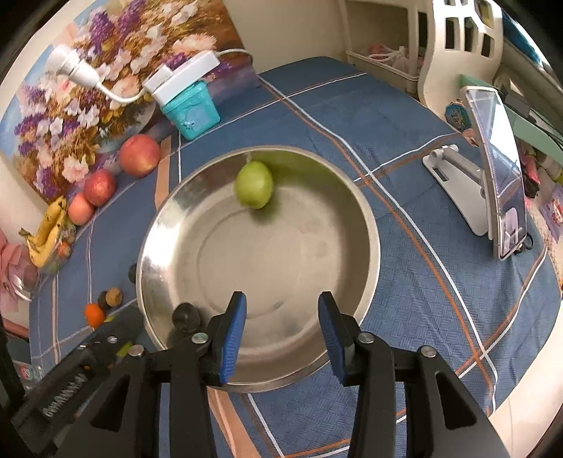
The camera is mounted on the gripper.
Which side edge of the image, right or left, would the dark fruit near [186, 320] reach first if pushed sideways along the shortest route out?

left

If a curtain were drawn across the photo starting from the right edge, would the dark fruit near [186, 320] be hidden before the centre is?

no

